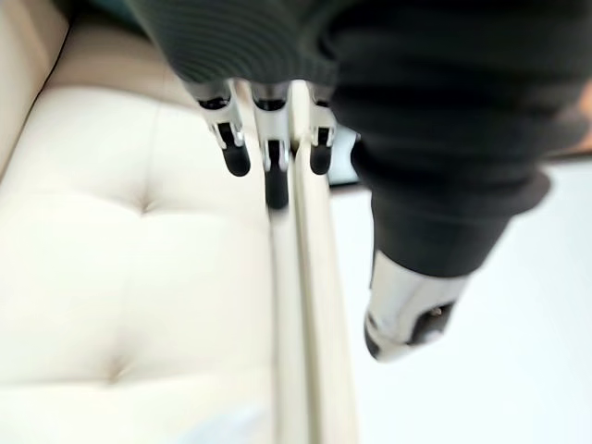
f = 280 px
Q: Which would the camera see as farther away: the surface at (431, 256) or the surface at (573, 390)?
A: The surface at (573, 390)
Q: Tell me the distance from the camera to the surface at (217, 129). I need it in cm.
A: 13.2 centimeters
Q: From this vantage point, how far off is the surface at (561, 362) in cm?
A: 49.7 centimeters
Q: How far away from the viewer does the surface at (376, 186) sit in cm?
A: 6.7 centimeters
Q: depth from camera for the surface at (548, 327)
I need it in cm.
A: 52.5 centimeters
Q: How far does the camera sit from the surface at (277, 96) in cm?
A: 13.8 centimeters
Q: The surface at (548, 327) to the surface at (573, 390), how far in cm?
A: 10.7 centimeters
